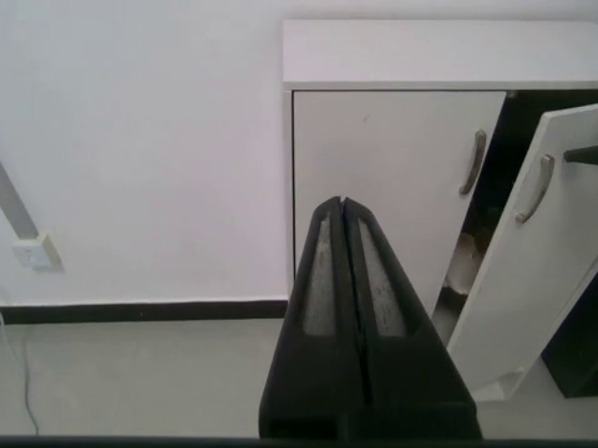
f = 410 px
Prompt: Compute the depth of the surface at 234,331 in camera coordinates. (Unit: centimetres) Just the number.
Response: 106.7

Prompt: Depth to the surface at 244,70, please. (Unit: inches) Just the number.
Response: 27.3

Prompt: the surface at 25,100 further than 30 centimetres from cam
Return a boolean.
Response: true

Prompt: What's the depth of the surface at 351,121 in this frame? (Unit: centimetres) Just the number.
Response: 45.5

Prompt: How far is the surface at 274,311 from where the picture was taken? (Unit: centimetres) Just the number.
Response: 107.9

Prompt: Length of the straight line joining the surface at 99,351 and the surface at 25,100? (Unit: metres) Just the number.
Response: 0.624

